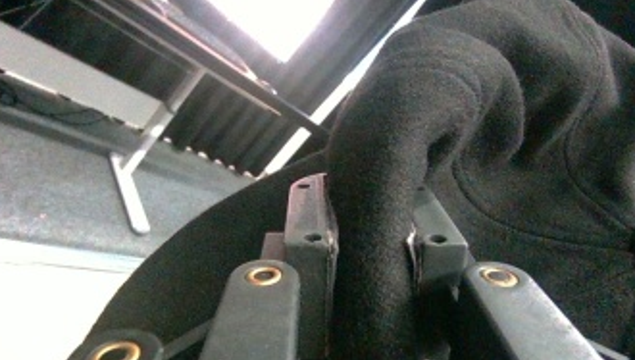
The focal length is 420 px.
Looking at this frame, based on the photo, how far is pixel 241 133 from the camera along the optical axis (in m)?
2.574

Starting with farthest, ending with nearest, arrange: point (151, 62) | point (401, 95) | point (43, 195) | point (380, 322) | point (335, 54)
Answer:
point (335, 54) > point (151, 62) > point (43, 195) > point (401, 95) > point (380, 322)

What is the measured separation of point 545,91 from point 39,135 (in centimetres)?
192.4

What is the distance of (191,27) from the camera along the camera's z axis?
4.565 ft

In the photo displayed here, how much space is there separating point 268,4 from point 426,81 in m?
1.739

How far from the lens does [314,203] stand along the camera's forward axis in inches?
3.70

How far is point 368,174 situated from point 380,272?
22 mm

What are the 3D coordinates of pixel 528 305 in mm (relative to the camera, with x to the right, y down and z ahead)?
(33, 20, 64)

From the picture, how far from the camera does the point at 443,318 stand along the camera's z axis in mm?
80

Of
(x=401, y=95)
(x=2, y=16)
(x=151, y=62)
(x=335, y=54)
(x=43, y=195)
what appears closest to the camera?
(x=401, y=95)

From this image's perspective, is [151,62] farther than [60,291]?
Yes

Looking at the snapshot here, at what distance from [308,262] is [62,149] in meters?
1.931

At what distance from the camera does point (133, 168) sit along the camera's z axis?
1845 mm

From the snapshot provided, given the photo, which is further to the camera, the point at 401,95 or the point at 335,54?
the point at 335,54

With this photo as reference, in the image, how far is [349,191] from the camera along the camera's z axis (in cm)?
9.0

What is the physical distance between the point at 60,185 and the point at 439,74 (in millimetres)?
1712

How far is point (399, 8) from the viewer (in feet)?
7.475

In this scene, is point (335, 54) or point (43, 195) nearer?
point (43, 195)

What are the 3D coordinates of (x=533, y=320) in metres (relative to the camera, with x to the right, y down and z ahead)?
(0.032, 0.021, 0.061)

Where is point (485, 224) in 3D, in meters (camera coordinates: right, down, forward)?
(0.066, 0.017, 0.162)

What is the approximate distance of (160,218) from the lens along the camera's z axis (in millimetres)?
1776

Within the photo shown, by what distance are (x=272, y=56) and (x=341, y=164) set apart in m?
1.820

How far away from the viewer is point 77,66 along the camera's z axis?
1.508 meters
